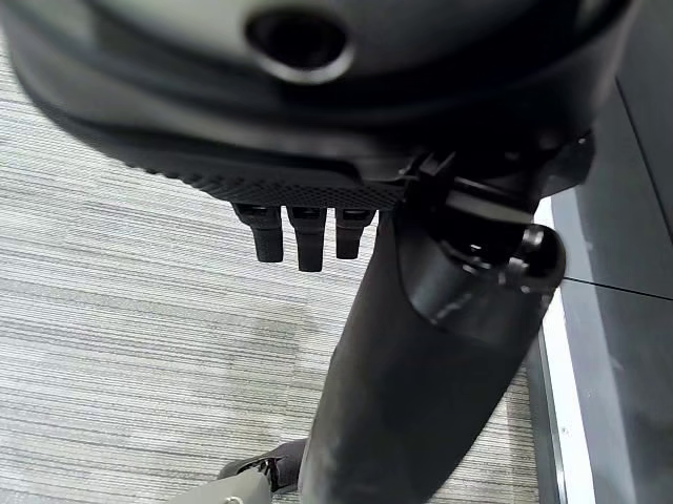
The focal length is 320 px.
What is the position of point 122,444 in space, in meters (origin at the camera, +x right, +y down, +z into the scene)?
(-0.366, 0.289, 0.507)

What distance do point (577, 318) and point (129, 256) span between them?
2.701 ft

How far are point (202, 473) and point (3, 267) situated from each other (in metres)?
0.531

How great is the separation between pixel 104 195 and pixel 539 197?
81.9 centimetres

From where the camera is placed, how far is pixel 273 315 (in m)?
0.615

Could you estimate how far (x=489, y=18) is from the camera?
0.134 feet

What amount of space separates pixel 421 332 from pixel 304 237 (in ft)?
0.366

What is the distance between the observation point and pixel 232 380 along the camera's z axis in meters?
0.566

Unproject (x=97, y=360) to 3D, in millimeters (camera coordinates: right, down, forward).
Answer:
(-437, 166, 547)

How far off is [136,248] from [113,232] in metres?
0.059

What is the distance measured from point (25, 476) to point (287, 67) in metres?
0.746

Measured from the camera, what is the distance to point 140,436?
51.5cm

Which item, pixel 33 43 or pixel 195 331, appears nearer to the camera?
pixel 33 43

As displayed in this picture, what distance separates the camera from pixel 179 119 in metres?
0.053

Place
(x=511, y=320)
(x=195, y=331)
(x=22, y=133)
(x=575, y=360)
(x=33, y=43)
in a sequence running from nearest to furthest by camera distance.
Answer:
(x=33, y=43), (x=511, y=320), (x=575, y=360), (x=195, y=331), (x=22, y=133)

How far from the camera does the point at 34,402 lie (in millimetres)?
512

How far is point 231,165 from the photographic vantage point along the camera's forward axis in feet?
0.208

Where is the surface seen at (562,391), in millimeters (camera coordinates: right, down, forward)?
(349, 211, 528)

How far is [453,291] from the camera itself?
65 mm

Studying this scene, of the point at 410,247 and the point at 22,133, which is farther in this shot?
the point at 22,133

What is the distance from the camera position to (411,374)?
74 millimetres

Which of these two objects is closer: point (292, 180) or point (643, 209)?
point (292, 180)

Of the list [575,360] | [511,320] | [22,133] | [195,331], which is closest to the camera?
[511,320]
